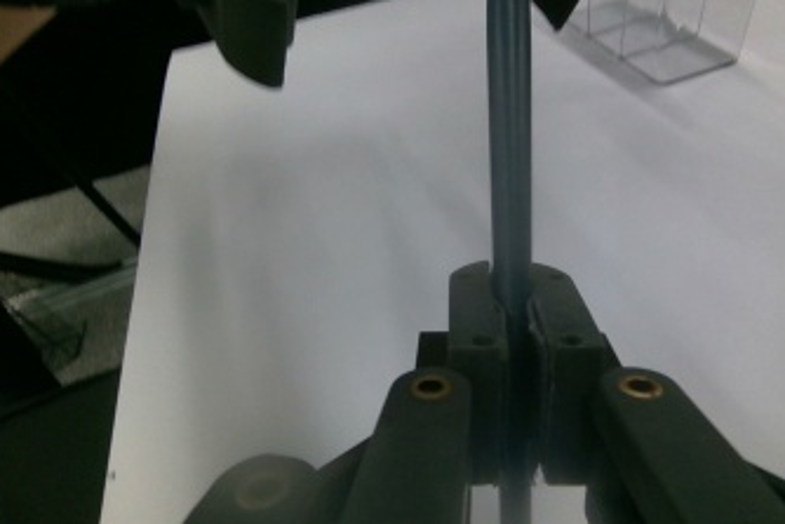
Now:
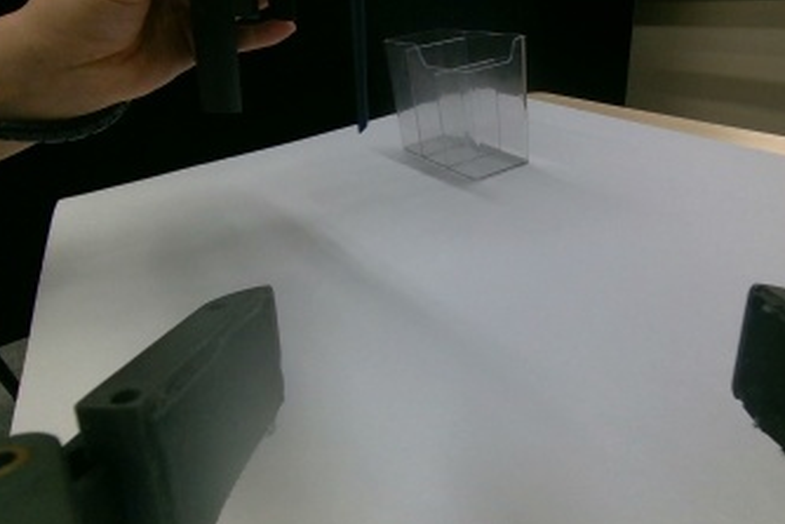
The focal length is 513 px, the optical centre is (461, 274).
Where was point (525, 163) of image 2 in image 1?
[732, 62]
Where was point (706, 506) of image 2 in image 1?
out of view
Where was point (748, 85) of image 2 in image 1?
out of view
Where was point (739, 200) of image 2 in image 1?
out of view
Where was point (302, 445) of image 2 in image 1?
hidden
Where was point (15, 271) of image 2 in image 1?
[154, 98]
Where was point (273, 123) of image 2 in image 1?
out of view
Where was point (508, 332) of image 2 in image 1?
[697, 367]
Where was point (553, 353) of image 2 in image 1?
[763, 422]
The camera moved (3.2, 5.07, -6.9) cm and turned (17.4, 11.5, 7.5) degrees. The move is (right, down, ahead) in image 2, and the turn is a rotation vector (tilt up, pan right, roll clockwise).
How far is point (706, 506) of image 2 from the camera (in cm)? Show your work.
In image 1: out of view, so can't triangulate
Estimated depth ≈ 16.0 cm
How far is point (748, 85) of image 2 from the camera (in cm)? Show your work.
In image 1: out of view, so can't triangulate
Estimated depth ≈ 134.5 cm
